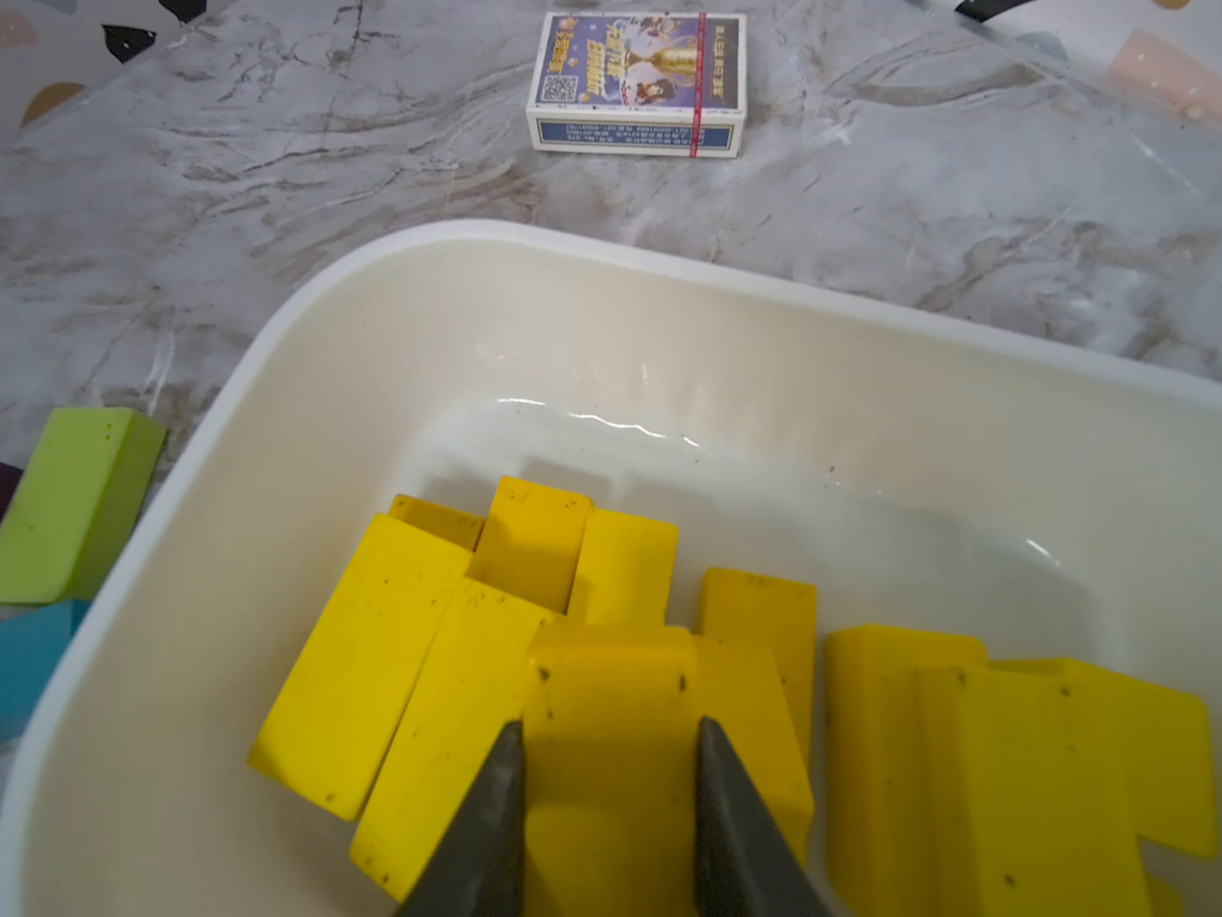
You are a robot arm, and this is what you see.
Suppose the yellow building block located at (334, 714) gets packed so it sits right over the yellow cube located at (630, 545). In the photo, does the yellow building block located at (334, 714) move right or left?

right

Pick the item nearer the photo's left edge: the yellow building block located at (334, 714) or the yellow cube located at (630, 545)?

the yellow building block

